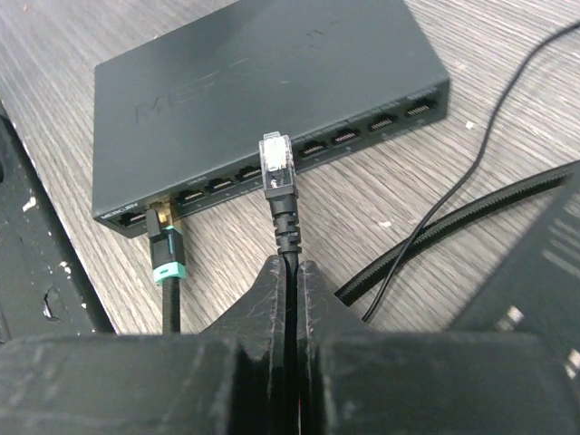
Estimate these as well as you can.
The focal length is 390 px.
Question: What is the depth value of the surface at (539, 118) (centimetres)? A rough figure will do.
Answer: around 15 centimetres

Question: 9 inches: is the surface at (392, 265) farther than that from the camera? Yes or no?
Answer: no

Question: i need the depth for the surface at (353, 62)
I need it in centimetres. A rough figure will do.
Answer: around 16 centimetres

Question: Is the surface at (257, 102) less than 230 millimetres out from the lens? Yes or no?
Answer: yes

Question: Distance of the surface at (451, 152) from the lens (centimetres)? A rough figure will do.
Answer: around 16 centimetres

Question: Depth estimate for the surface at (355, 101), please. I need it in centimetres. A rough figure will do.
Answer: around 15 centimetres

